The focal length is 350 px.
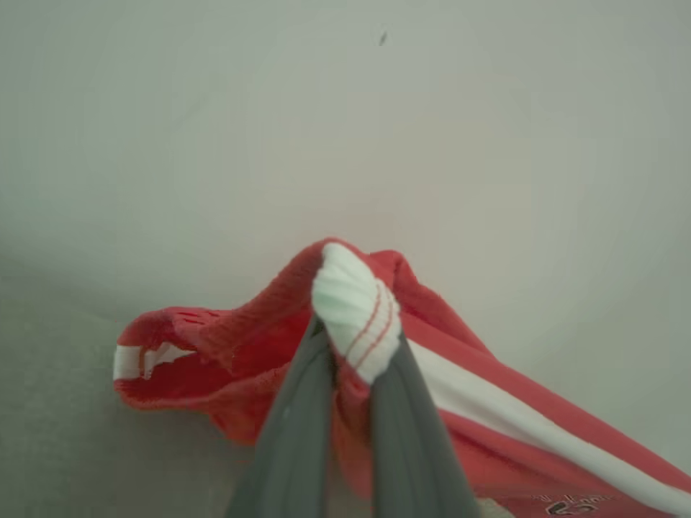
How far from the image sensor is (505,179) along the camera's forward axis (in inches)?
13.59

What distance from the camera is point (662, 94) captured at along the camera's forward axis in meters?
0.33

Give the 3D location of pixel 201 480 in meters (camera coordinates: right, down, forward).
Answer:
(-0.081, 0.126, 0.188)

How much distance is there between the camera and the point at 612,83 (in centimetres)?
31.6

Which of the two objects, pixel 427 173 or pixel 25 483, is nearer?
pixel 25 483

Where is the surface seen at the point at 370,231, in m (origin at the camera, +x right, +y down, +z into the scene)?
(0.025, -0.027, 0.349)

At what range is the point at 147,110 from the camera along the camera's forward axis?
27.5 cm

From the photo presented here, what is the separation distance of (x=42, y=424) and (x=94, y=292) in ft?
0.69

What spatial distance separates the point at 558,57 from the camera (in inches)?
11.84

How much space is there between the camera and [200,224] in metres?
0.32

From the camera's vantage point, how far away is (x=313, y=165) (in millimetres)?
313

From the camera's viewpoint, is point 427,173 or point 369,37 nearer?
point 369,37

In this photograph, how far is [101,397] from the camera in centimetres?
18.9

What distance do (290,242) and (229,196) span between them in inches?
2.77

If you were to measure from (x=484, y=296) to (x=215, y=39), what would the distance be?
356 millimetres

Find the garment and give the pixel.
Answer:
(461, 424)

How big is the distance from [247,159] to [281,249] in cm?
9.0

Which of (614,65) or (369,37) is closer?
(369,37)
